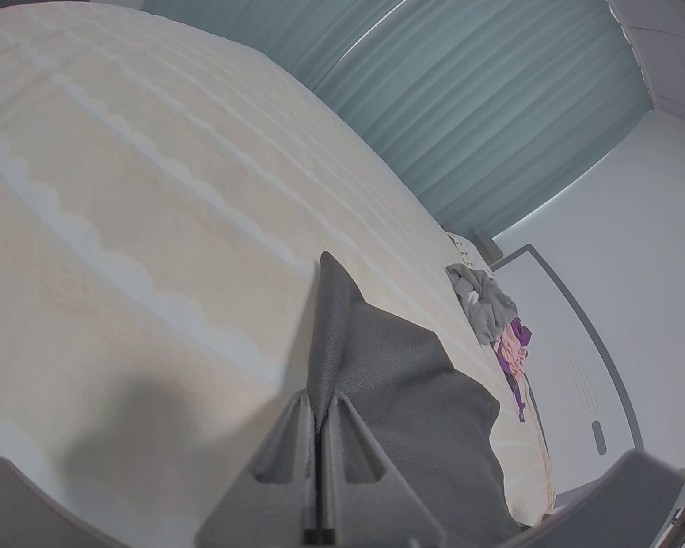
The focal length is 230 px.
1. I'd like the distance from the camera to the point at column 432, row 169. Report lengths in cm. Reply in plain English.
The distance between the lens and the point at column 432, row 169 is 145.6 cm.
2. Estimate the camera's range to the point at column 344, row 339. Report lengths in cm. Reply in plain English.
The point at column 344, row 339 appears at a camera distance of 13.5 cm.
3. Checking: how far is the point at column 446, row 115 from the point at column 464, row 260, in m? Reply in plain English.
The distance from the point at column 446, row 115 to the point at column 464, row 260 is 0.912 m.
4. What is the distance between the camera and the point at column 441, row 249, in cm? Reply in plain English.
The z-distance from the camera to the point at column 441, row 249 is 78.0 cm.
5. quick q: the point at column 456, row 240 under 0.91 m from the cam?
No
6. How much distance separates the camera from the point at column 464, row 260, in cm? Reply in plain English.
From where the picture was taken, the point at column 464, row 260 is about 123.4 cm away.
